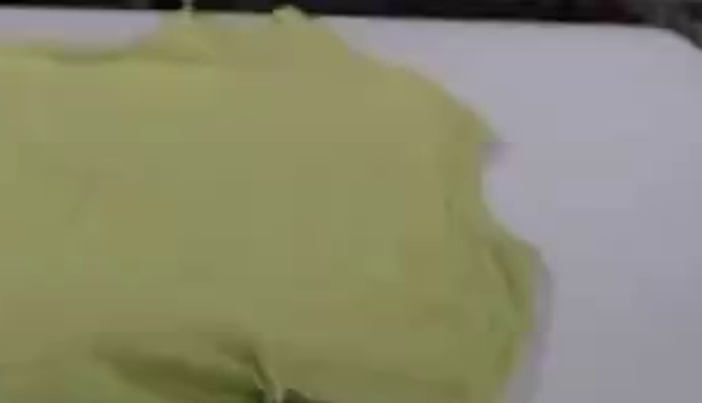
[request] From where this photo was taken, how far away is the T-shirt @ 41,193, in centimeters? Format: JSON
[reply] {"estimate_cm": 39.6}
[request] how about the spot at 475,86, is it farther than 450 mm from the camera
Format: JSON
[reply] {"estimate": true}
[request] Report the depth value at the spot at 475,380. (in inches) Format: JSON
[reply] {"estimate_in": 11.8}
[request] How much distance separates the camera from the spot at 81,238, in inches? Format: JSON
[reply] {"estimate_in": 14.3}
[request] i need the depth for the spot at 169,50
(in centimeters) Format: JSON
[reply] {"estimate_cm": 58.3}
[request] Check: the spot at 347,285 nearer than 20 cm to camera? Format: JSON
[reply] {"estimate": false}
